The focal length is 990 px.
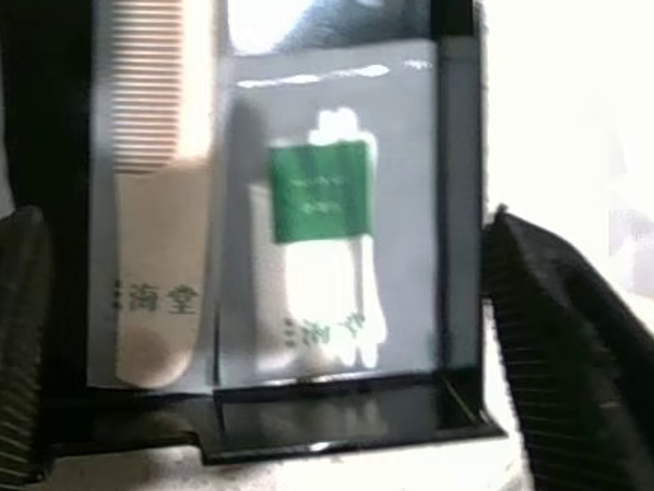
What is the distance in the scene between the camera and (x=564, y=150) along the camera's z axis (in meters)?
0.318

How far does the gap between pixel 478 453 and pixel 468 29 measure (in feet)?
0.440

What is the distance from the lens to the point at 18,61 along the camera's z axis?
0.268 metres

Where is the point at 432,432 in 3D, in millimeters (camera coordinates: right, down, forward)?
(28, 52, 279)

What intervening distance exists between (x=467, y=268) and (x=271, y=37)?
8.8cm

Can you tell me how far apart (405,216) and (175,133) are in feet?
0.232

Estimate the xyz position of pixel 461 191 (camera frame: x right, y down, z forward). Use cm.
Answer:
(3.7, -1.5, 29.2)

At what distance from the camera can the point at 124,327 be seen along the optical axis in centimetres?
29.1

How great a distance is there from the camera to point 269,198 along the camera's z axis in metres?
0.286

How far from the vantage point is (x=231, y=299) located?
29.3cm

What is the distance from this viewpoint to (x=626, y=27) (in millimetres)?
313

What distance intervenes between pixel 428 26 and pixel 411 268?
0.226 ft

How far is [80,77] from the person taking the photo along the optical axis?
27.3 cm

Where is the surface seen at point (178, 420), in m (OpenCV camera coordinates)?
(-0.045, 0.053, 0.293)

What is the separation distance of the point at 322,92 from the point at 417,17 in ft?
0.109

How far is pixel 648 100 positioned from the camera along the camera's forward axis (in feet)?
1.039

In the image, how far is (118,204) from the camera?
0.282 metres
